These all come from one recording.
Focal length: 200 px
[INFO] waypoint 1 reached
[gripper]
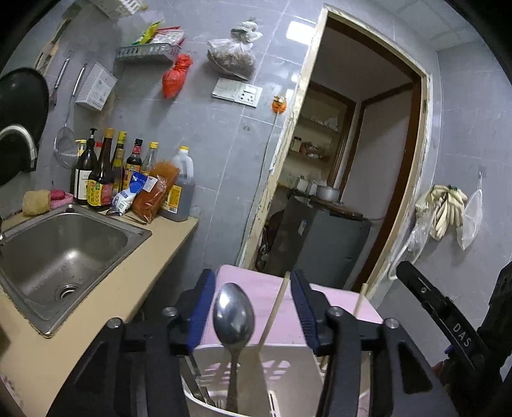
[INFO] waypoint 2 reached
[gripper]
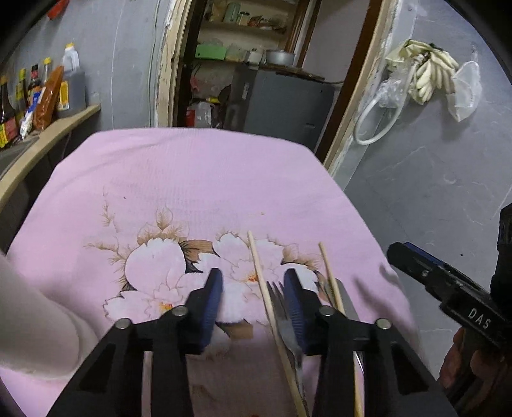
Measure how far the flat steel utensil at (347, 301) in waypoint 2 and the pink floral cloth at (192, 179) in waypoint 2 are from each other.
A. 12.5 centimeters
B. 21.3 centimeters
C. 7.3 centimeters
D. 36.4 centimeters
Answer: B
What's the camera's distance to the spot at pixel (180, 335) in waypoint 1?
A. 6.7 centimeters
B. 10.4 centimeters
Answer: A
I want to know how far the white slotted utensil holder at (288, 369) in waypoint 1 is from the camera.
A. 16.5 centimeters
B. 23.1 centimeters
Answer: A
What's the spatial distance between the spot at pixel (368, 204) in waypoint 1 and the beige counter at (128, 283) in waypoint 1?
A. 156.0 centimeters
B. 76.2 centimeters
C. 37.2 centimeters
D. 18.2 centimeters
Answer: A
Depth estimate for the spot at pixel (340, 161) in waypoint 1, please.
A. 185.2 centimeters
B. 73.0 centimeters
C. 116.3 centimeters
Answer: A
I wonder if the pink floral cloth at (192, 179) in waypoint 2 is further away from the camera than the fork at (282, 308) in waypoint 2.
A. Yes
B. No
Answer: A
